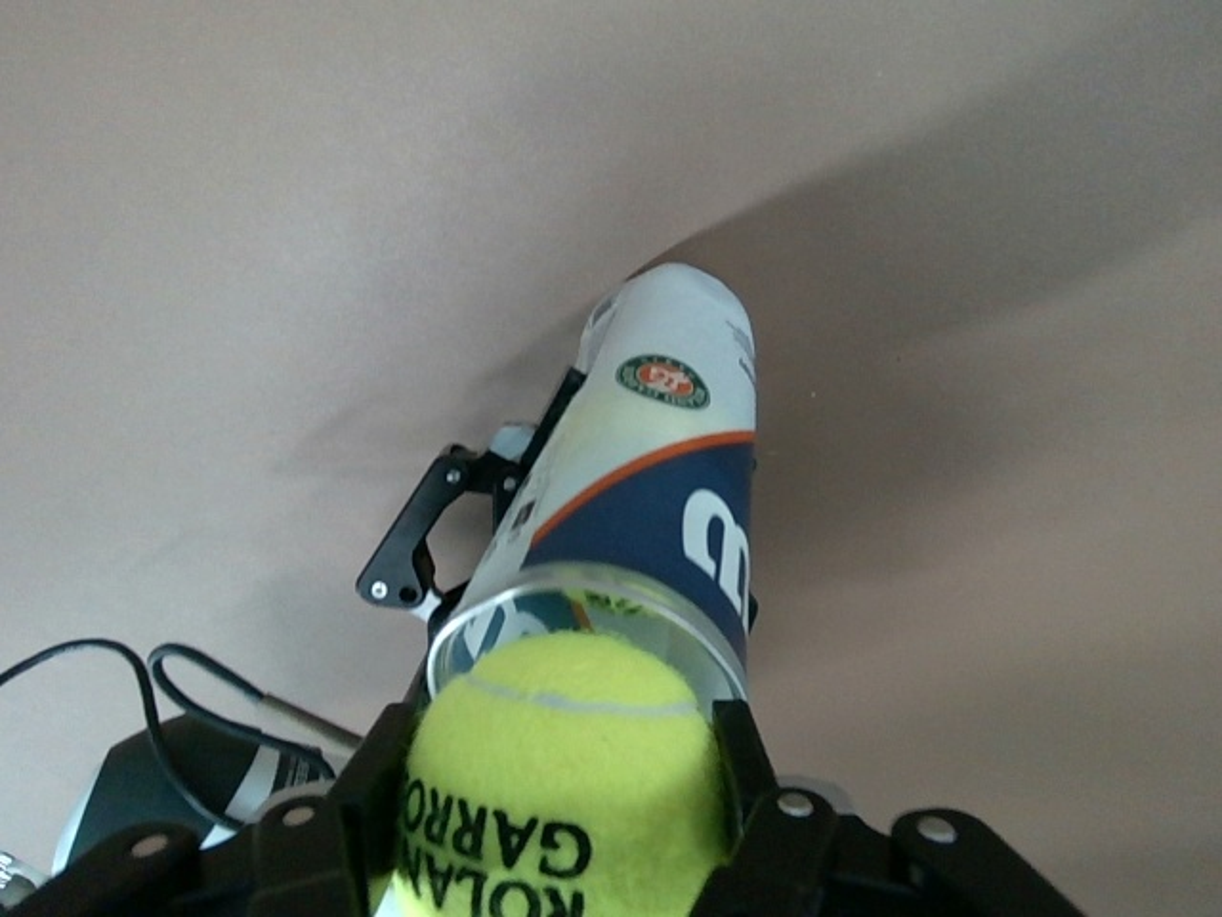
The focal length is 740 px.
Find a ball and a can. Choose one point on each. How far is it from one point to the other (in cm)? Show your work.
Ball: at (562, 788), depth ~ 11.2 cm
Can: at (621, 533), depth ~ 16.4 cm
Offset across the image ~ 3.5 cm
Depth offset = 16.4 - 11.2 = 5.2 cm
Total distance = sqrt(offset across the image**2 + depth offset**2) = sqrt(3.5**2 + 5.2**2) = 6.3 cm
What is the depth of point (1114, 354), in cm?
30.7
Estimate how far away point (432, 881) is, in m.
0.110
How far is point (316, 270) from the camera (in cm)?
35.2
